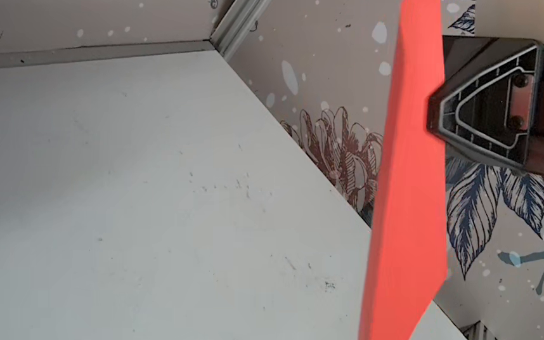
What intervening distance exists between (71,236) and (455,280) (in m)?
0.651

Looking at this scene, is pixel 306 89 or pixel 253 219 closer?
pixel 253 219

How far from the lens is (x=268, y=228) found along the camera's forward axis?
2.040 feet

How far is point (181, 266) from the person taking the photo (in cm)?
50.8

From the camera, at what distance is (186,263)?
1.683 feet

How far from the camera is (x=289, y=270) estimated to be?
23.28 inches

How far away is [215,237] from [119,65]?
0.279 m

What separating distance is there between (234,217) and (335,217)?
0.670ft

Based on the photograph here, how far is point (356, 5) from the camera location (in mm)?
750

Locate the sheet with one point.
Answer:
(408, 182)

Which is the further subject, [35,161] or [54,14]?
[54,14]

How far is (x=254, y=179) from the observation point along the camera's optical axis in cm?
67.0

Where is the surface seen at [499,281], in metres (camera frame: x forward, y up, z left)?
(0.753, -0.200, -0.430)

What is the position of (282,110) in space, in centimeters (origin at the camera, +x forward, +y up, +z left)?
(89.1, 11.8, -2.8)

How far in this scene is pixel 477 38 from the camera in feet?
0.651

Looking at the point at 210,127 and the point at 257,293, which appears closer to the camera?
the point at 257,293

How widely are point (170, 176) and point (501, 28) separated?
17.98 inches

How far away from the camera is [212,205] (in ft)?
1.938
